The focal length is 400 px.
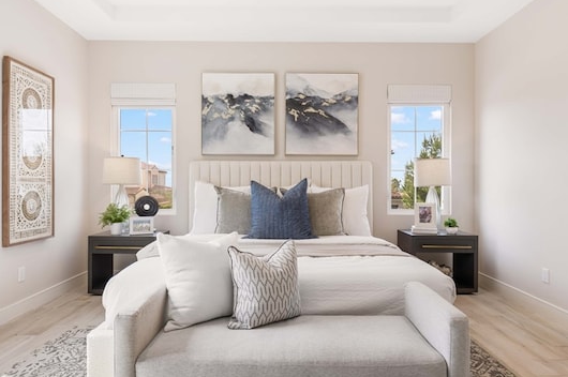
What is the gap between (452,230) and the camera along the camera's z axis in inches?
161

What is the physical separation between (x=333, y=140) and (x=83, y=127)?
8.99ft

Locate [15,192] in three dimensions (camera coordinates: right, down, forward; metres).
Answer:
(-2.16, 0.03, 3.17)

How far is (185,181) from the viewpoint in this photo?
442 centimetres

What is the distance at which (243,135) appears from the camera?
4.38 meters

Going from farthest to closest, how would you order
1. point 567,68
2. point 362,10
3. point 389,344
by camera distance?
point 362,10 → point 567,68 → point 389,344

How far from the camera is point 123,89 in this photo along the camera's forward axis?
14.3 ft

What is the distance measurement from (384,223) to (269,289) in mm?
2891

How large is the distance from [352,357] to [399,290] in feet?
2.31

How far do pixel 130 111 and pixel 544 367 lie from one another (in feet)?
14.4

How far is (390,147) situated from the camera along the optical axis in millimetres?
4524

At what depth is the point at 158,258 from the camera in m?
2.48

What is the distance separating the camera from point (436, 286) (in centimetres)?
223

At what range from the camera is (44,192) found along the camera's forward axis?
3.56 metres

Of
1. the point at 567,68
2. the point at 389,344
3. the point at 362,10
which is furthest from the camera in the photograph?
the point at 362,10

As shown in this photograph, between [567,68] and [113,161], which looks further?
[113,161]

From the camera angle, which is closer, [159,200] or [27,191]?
[27,191]

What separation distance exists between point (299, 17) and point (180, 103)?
1.58 m

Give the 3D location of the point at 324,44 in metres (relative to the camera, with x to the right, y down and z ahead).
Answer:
(0.45, -1.61, 4.43)

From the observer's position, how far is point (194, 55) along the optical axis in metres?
4.39

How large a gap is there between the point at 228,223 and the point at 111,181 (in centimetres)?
135

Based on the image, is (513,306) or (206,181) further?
(206,181)

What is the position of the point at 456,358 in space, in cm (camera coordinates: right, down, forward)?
(68, 67, 156)
